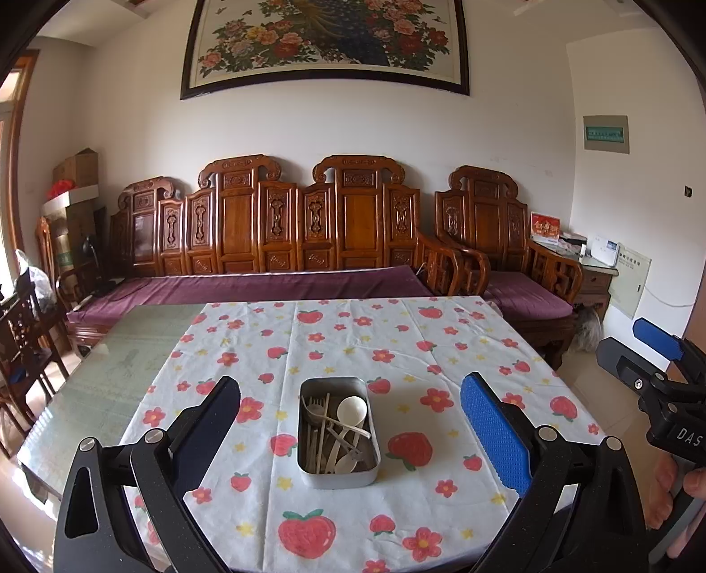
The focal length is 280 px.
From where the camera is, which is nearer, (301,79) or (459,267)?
(459,267)

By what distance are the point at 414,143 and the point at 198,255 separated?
4.780ft

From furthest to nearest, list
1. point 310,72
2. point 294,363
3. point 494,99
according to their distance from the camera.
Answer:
1. point 494,99
2. point 310,72
3. point 294,363

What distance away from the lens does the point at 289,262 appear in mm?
1527

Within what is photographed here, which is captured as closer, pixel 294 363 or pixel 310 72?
pixel 294 363

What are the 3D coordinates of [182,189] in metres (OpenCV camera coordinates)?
(-1.075, -0.630, 1.426)

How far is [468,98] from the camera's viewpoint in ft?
4.418

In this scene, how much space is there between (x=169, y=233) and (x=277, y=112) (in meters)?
0.990

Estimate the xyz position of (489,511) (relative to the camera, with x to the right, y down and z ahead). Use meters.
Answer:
(0.210, 0.338, 0.272)

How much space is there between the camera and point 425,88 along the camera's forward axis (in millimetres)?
1323

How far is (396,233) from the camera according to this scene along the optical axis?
5.073ft

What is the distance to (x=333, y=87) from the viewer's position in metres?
1.301

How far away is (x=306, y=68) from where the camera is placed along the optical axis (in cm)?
122.1

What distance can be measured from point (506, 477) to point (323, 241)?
1.505 meters

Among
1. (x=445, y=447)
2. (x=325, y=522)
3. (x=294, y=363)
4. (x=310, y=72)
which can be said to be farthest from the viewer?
(x=310, y=72)

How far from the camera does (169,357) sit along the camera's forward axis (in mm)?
598

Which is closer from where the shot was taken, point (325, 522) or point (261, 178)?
point (325, 522)

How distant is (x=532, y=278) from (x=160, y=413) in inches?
77.05

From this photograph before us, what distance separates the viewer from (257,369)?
59.5 cm

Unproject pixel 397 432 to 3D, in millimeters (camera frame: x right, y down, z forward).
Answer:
(81, 263, 442)

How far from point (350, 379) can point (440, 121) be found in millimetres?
1595

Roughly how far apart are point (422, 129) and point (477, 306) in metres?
1.146

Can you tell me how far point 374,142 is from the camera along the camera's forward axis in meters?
1.445
